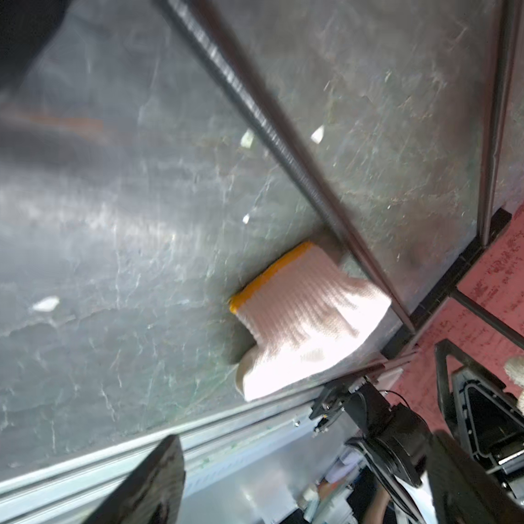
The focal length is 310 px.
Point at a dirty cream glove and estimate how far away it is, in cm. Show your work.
Position in the image: (309, 312)
Endpoints: (238, 367), (351, 277)
Size in pixels = √((351 − 238)² + (367 − 277)²) = 144 px
True size ≈ 9.9 cm
Distance = focal length × true size / size in pixels = 310 × 9.9 / 144 = 21.3 cm
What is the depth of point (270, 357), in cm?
19.9
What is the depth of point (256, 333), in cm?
20.0
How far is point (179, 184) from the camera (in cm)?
14.4
